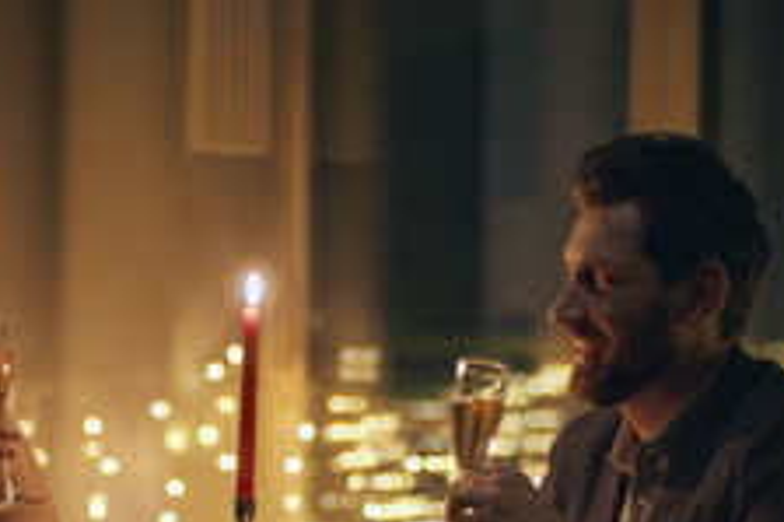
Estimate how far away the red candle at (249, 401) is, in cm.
196.4
